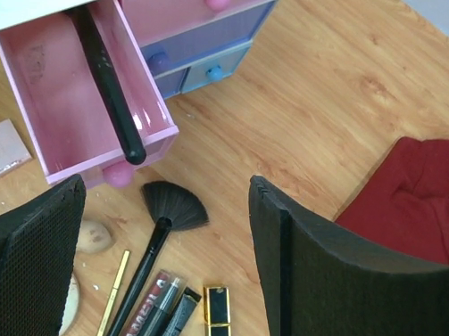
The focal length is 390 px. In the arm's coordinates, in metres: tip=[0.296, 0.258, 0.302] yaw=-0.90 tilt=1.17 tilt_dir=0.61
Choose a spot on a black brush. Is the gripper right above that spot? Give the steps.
Black brush: at (177, 210)
Where the gripper would land: (138, 229)
Offset right in the image ≈ 0.040 m
Offset up in the image ≈ 0.020 m
Image right, in the arm's axes = (cos(yaw), sin(yaw)) = (cos(-0.90), sin(-0.90)) = (0.622, -0.783)
Image up, in the arm's axes = (-sin(yaw), cos(yaw)) = (0.783, 0.622)
Move = offset right · image right + offset up · image up = 0.040 · (0.622, -0.783) + 0.020 · (0.783, 0.622) = (0.041, -0.019) m
New position = tip + move = (0.296, 0.258) + (0.041, -0.019) = (0.337, 0.239) m
Length of the move = √(0.041² + (-0.019)²) = 0.045 m
Lined up (within 0.02 m)? 0.045 ≥ 0.02, so no
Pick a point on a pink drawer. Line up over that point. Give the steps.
Pink drawer: at (64, 112)
Where the gripper would land: (138, 229)
Offset right in the image ≈ -0.063 m
Offset up in the image ≈ 0.072 m
Image right, in the arm's axes = (cos(yaw), sin(yaw)) = (cos(-0.90), sin(-0.90)) = (0.622, -0.783)
Image up, in the arm's axes = (-sin(yaw), cos(yaw)) = (0.783, 0.622)
Move = offset right · image right + offset up · image up = -0.063 · (0.622, -0.783) + 0.072 · (0.783, 0.622) = (0.017, 0.094) m
New position = tip + move = (0.296, 0.258) + (0.017, 0.094) = (0.313, 0.352) m
Length of the move = √(0.017² + 0.094²) = 0.096 m
Already lined up (within 0.02 m)? 0.096 ≥ 0.02, so no
